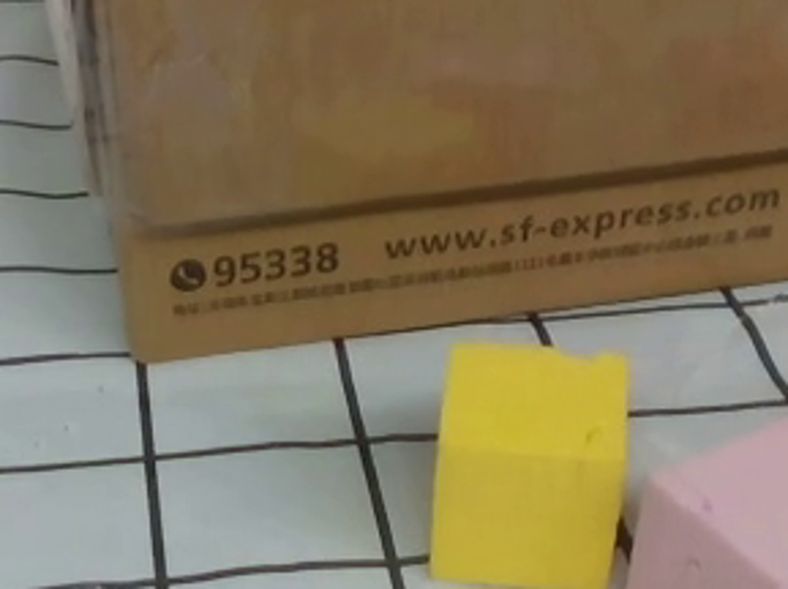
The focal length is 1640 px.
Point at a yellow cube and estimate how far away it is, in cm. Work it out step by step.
Pixel: (524, 470)
Opposite edges: (520, 587), (538, 348)
Apparent span = √((538 − 520)² + (587 − 348)²) = 240 px
Actual span ≈ 4.9 cm
Depth = focal length × actual span ÷ apparent span = 1640 × 4.9 ÷ 240 = 33.5 cm
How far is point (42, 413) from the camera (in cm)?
39.4
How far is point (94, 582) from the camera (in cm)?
34.9
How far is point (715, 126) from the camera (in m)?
0.378
